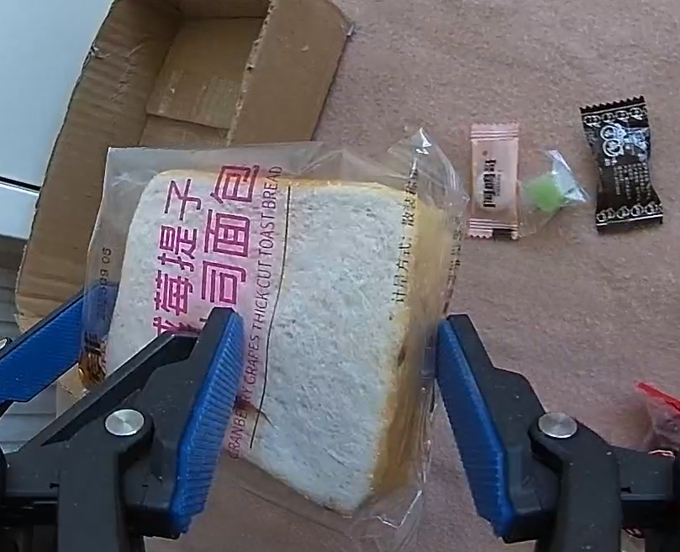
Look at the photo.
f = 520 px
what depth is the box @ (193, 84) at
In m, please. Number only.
0.315

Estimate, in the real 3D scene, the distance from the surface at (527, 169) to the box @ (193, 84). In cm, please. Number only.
22.3

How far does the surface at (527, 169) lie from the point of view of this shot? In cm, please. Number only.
20.8

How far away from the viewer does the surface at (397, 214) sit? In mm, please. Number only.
107

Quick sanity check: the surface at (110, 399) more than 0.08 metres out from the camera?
yes

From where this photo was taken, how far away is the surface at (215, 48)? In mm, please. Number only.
313

